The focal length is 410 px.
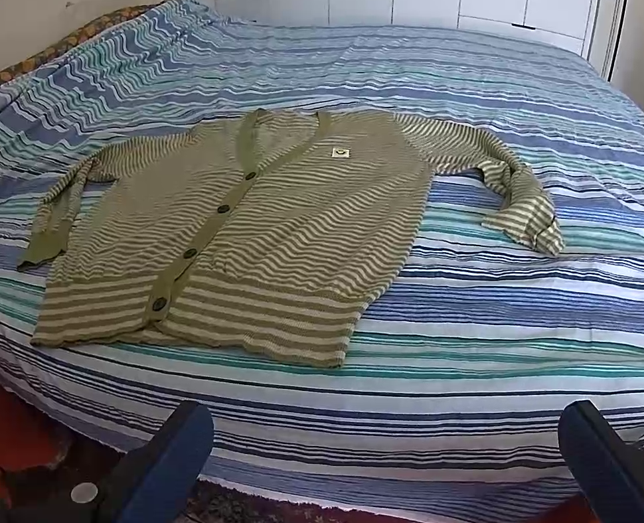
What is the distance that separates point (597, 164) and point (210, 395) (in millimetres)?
626

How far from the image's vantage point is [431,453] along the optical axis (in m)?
0.25

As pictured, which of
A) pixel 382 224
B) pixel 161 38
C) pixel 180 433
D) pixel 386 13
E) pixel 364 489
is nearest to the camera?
pixel 180 433

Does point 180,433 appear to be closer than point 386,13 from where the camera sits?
Yes

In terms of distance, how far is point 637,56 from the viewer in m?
1.94

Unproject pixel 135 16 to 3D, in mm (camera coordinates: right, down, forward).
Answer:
(-740, -925, 1229)

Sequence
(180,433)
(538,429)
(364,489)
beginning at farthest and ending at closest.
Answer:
1. (364,489)
2. (538,429)
3. (180,433)

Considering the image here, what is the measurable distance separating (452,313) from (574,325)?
0.11 m

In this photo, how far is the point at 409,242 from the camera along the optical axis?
401 mm

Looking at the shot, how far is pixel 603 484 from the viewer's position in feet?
0.21

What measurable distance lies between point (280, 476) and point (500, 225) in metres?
0.33

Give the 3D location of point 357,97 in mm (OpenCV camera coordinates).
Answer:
(64, -332, 776)

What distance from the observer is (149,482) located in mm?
71

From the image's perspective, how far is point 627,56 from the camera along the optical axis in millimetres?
1967

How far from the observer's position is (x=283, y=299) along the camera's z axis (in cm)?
35.0

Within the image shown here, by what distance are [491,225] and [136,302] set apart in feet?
1.23

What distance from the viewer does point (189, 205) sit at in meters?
0.49

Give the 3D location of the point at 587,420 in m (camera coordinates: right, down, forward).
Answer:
(0.065, 0.039, 0.080)

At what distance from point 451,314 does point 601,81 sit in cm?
119.1

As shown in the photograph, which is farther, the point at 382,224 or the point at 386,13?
the point at 386,13

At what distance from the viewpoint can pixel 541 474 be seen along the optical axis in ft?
0.74

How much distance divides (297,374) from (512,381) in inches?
6.20

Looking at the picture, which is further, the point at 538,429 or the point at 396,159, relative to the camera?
the point at 396,159
